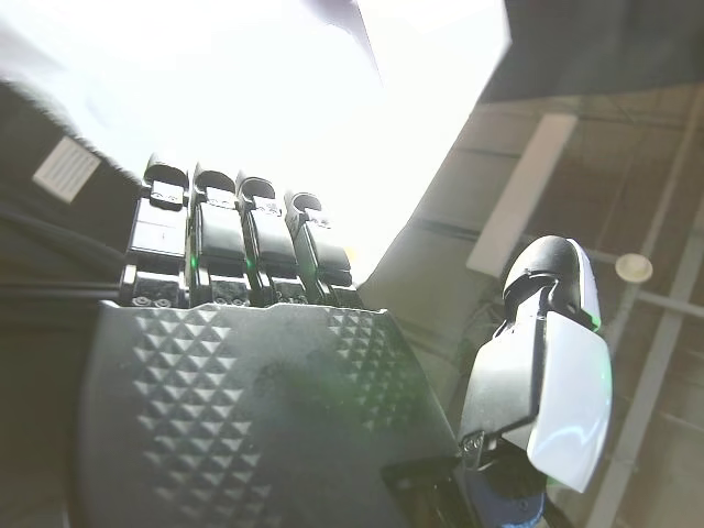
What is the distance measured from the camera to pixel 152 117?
0.402 m

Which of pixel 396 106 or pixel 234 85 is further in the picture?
pixel 396 106

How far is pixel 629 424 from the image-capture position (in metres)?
1.825

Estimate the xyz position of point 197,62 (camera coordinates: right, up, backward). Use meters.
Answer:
(-0.187, 0.257, -0.405)

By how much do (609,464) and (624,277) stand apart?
0.979 m

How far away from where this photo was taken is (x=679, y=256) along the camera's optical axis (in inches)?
86.41

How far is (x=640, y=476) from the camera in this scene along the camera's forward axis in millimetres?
1972

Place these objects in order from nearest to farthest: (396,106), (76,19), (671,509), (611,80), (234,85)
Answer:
(76,19) < (234,85) < (396,106) < (611,80) < (671,509)

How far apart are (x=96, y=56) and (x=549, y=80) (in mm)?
1164

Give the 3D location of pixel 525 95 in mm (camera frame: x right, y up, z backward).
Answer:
(503, 607, -1125)

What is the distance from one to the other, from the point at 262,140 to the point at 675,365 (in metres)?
2.625

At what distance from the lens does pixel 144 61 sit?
1.219 ft

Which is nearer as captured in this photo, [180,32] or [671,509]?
[180,32]

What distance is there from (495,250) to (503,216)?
242mm

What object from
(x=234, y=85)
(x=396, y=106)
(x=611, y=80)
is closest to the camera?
(x=234, y=85)

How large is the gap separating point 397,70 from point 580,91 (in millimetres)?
769

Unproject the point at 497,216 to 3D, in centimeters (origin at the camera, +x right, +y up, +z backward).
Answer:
(81.7, 45.2, -223.4)

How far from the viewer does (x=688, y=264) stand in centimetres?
215.1

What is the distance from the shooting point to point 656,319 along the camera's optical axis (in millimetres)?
2030

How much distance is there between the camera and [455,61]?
2.434ft

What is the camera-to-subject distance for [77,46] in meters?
0.329

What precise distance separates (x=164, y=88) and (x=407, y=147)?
472 millimetres

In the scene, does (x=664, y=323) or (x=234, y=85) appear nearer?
(x=234, y=85)
